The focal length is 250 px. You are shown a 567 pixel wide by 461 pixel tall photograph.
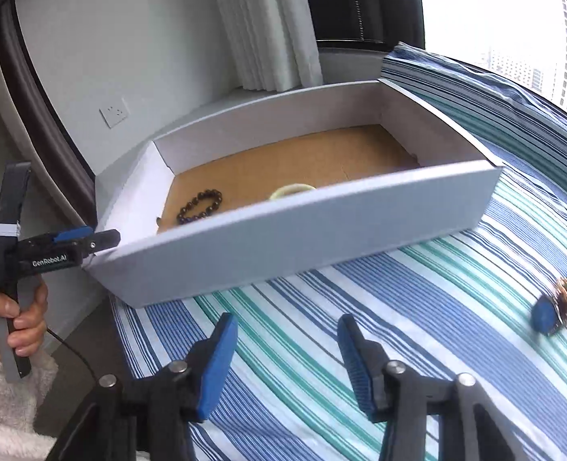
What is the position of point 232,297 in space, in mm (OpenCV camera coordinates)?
(-58, 75, 271)

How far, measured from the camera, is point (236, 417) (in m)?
0.177

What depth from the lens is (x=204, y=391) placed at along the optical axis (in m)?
0.067

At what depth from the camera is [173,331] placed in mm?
253

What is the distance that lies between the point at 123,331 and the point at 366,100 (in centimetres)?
56.5

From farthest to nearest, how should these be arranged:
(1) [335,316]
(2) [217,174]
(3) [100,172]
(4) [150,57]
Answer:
(3) [100,172] > (4) [150,57] > (2) [217,174] > (1) [335,316]

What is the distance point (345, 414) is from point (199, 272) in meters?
0.199

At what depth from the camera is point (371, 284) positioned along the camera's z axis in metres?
0.246

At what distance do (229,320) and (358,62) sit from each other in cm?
74.5

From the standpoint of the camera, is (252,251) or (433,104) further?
(433,104)

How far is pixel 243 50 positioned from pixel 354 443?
1.000 metres

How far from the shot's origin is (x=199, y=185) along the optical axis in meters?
0.438

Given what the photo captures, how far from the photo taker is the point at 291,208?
0.664ft

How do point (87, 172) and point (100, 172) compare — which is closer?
point (87, 172)

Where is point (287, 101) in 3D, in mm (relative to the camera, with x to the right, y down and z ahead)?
(6, -240, 418)

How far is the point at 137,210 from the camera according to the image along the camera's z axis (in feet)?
1.101

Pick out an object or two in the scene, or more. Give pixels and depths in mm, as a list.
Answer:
- box (310, 235): 231 mm
- striped bedspread (371, 296): 237 mm

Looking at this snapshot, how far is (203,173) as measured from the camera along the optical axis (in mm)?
464
